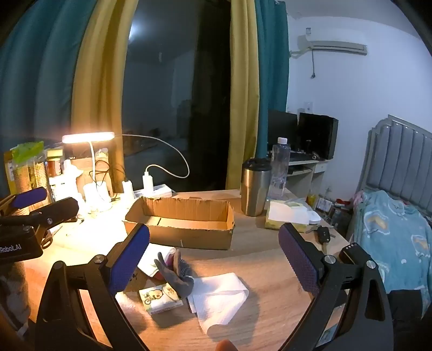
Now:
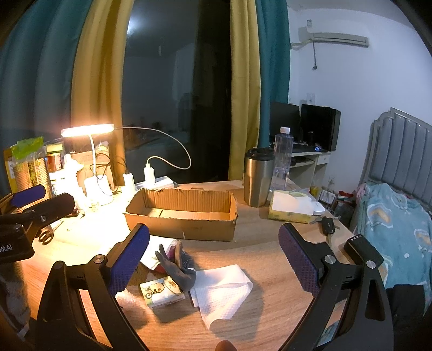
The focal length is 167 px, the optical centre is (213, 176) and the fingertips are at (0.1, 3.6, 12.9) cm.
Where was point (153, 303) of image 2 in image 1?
[152, 308]
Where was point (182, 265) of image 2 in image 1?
[180, 273]
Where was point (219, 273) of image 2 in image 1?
[216, 280]
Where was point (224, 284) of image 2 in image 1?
[221, 292]
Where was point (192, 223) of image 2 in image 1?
[190, 233]
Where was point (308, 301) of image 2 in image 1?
[304, 305]
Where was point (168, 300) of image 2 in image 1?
[166, 306]
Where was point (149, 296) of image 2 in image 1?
[148, 302]
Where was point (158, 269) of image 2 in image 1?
[157, 277]
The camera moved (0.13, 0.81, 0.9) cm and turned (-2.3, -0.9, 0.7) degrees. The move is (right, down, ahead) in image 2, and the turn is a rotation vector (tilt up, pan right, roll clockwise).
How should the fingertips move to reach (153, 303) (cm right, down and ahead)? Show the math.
Match in image 1: (152, 308)
Lens distortion: too large to triangulate
Depth by eye: about 19.2 cm
Right of the camera: about -9.3 cm
Down from the camera: about 19.7 cm
From the fingertips = (right, down, depth) - fingertips = (-9.3, 19.7, 19.2) - (0.1, 3.6, 12.9) = (-9.4, 16.1, 6.3) cm
Between the fingers? no
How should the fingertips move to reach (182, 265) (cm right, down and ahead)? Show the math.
Match in image 1: (180, 273)
Lens distortion: too large to triangulate
Depth by eye: about 25.3 cm
Right of the camera: about -5.3 cm
Down from the camera: about 15.2 cm
From the fingertips = (right, down, depth) - fingertips = (-5.3, 15.2, 25.3) - (0.1, 3.6, 12.9) = (-5.4, 11.6, 12.4) cm
Between the fingers? no
